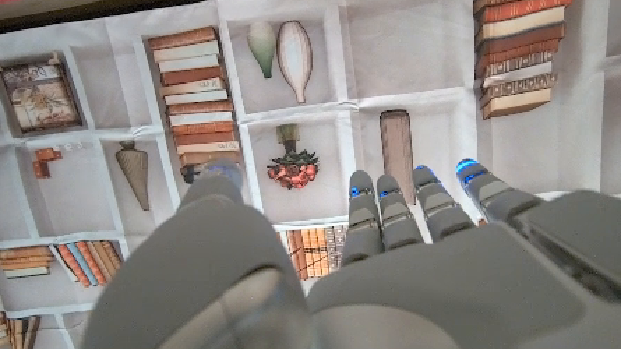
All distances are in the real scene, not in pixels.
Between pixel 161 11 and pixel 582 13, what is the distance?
67.0 centimetres

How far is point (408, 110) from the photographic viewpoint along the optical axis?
51.4 cm

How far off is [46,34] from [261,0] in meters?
0.41

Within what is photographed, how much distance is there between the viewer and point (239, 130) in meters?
0.56

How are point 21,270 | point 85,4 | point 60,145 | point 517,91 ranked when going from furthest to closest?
point 21,270, point 60,145, point 85,4, point 517,91

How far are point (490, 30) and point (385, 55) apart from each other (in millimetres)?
159

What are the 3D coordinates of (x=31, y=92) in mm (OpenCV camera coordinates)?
(-538, -146, 618)

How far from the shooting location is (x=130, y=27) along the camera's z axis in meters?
0.55

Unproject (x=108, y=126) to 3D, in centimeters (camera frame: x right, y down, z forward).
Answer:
(-38.9, -8.6, 61.2)

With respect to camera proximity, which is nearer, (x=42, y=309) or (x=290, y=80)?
(x=290, y=80)

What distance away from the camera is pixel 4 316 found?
76.4cm

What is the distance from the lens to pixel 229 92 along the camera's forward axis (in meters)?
0.55

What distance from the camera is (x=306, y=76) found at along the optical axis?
21.08 inches

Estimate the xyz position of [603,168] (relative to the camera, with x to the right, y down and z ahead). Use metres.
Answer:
(0.483, -0.010, 0.490)

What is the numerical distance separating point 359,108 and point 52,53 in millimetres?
575

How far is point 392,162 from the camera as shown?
0.55m

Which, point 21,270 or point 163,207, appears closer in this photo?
point 163,207

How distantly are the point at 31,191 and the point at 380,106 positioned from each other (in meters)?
0.73

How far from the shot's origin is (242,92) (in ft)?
1.79

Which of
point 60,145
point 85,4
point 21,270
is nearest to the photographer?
point 85,4

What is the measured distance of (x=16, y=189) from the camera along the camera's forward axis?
67.1cm

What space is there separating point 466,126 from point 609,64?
0.22 metres

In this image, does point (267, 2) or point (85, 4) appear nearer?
point (267, 2)
